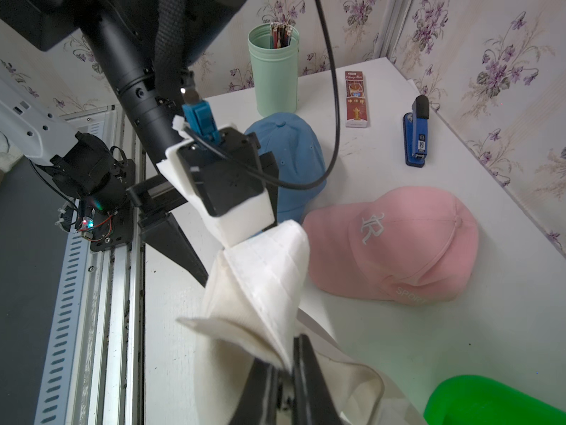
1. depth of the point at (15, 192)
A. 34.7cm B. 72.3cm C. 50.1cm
C
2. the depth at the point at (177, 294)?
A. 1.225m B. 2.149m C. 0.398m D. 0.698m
C
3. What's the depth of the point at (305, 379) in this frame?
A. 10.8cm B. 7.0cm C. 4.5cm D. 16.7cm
B
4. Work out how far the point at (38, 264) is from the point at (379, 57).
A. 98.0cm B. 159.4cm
A
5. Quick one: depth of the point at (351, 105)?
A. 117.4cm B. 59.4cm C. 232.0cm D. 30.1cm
B
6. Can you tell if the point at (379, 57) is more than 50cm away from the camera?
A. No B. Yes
B
